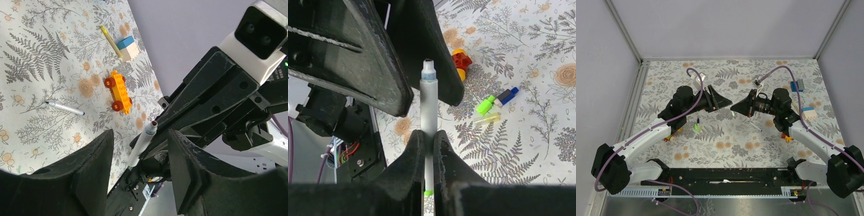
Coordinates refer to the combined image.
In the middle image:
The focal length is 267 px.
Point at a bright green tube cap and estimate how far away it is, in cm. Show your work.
Location: (485, 106)
Endpoints: (478, 112), (494, 97)
Span in the image = sqrt((494 - 478)^2 + (112 - 97)^2) = 22 px
Actual span: about 3.6 cm
Depth = focal length * actual span / span in the image = 267 * 3.6 / 22 = 43.7 cm
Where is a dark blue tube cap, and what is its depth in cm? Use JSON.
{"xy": [506, 95], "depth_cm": 41.0}
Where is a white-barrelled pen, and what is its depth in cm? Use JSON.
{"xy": [429, 96], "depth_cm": 13.2}
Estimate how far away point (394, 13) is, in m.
0.180
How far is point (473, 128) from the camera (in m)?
0.427
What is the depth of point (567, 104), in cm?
36.1
